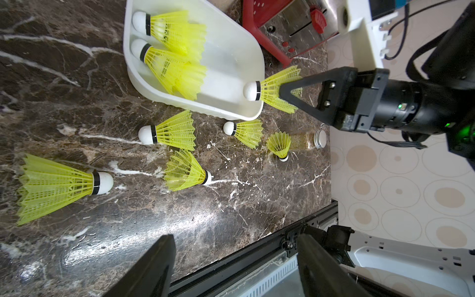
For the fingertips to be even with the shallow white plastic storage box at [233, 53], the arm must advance 0.359 metres.
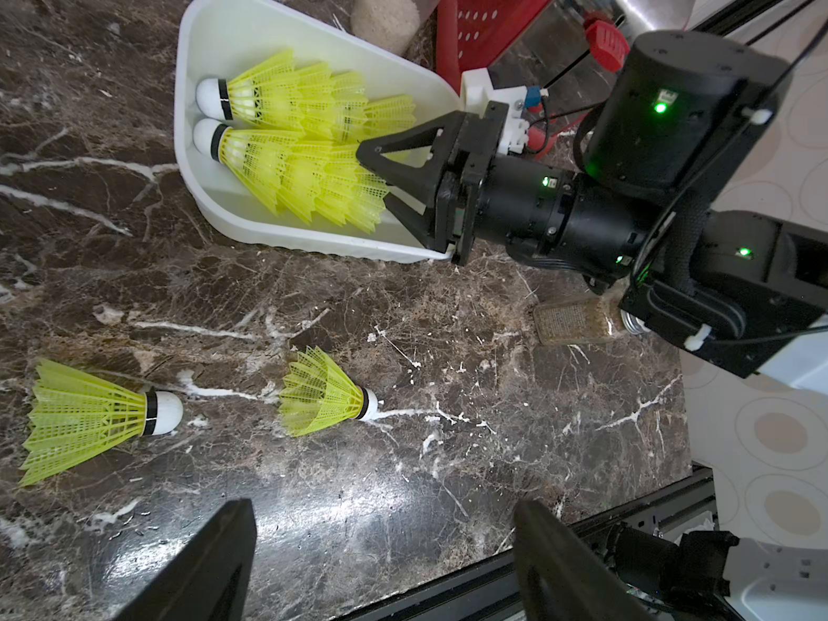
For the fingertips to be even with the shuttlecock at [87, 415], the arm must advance 0.090 metres.
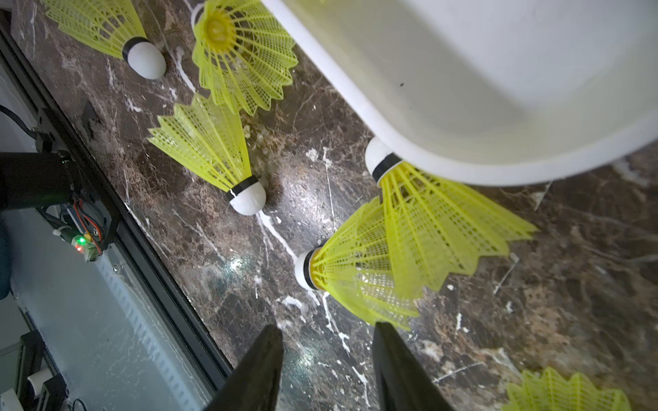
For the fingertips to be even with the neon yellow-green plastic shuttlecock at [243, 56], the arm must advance 0.138 metres.
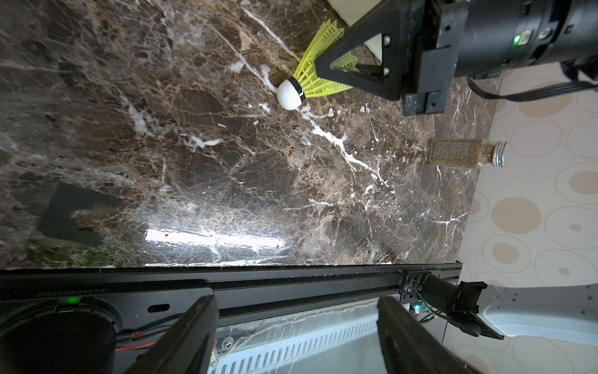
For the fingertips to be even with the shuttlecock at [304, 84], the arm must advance 0.168 metres.
